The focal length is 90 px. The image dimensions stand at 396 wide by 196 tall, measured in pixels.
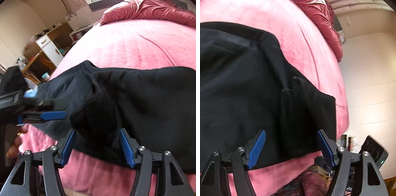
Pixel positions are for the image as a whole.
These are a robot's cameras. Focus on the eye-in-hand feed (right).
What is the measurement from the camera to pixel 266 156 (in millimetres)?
133

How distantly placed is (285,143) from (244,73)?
149 millimetres

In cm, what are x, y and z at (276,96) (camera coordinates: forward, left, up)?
(18.0, 4.1, 0.2)

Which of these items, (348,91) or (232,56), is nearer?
(232,56)

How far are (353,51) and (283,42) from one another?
2.300 m

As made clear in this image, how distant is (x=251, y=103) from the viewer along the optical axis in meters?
0.139

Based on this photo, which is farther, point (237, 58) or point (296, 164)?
point (296, 164)

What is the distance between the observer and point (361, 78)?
1589mm

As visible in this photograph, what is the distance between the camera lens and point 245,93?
13.4cm

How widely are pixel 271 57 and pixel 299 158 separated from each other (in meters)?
0.269

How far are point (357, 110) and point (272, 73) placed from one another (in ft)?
6.091

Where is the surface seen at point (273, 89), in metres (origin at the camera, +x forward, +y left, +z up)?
(0.178, 0.048, 0.017)

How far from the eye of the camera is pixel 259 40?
0.164 meters

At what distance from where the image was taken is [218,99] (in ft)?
0.312

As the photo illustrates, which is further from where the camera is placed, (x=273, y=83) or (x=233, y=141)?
(x=273, y=83)

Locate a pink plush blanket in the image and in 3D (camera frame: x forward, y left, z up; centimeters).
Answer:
(293, 30), at (31.8, 1.5, 28.9)

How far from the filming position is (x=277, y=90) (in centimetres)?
18.4

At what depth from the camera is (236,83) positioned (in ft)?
0.406
